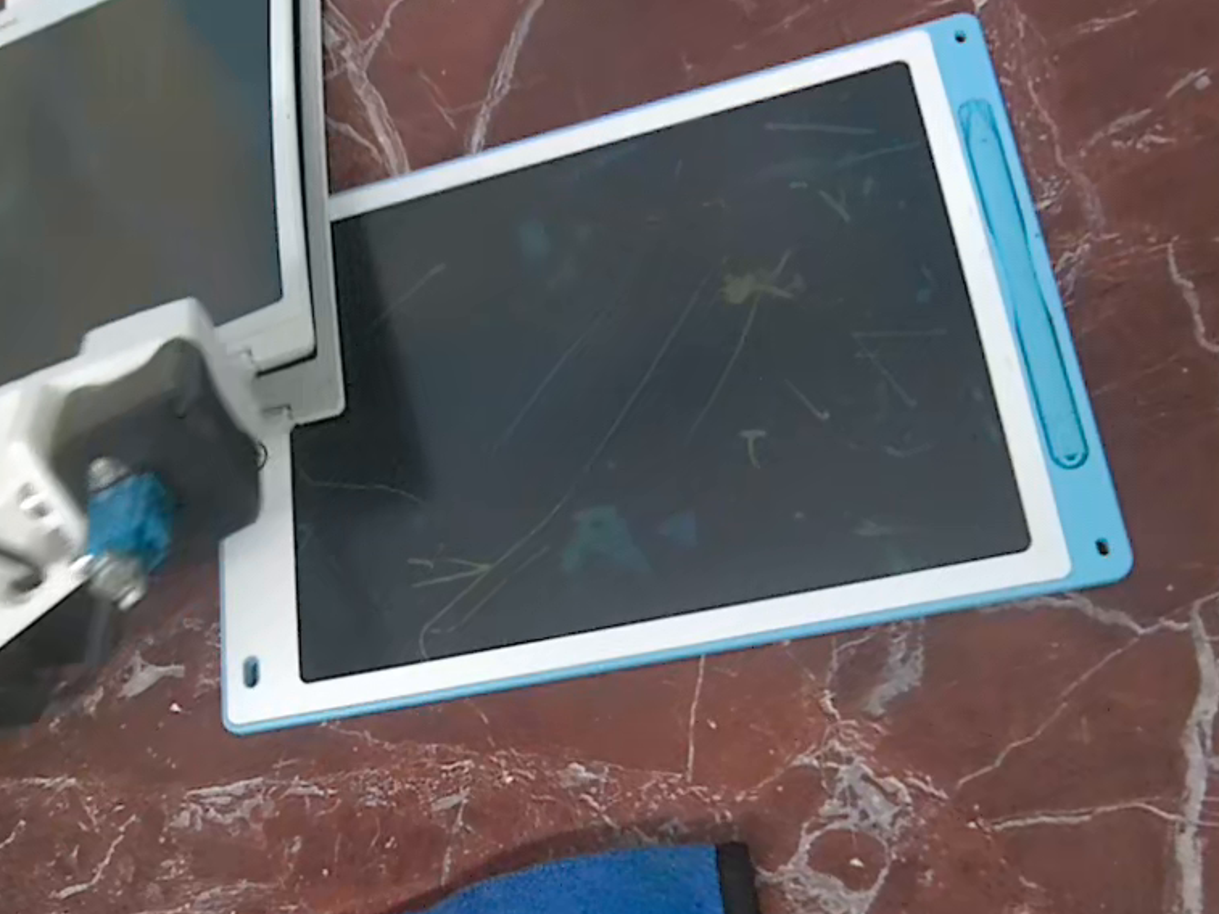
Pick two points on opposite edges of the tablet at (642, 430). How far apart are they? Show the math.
Real span: about 18.8 cm
Edges: (589, 124), (681, 655)
Apparent span = sqrt((681 - 589)^2 + (655 - 124)^2) = 539 px
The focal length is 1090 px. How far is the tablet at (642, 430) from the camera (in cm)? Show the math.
Distance from the camera = focal length * real span / apparent span = 1090 * 18.8 / 539 = 38.0 cm
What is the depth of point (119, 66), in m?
0.464
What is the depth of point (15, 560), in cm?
25.6
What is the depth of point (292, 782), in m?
0.366
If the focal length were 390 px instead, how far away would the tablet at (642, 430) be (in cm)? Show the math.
Distance from the camera = focal length * real span / apparent span = 390 * 18.8 / 539 = 13.6 cm
